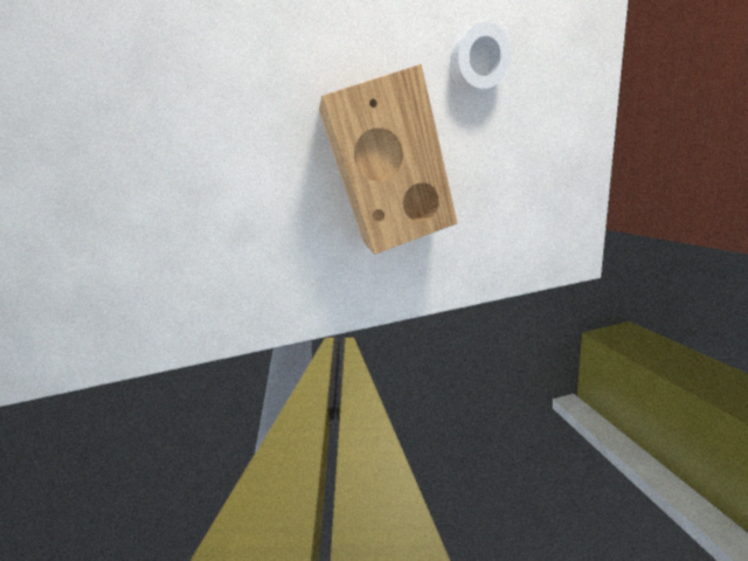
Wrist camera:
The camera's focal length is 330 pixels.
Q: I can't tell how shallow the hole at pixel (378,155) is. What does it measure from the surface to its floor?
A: 0.8 cm
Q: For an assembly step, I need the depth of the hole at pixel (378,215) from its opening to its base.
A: 0.5 cm
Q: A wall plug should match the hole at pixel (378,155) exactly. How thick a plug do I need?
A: 4.2 cm
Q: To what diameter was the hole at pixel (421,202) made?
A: 3.4 cm
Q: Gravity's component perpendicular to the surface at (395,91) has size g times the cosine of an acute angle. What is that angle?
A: 0°
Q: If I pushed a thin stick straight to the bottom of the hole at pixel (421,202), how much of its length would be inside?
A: 2.1 cm
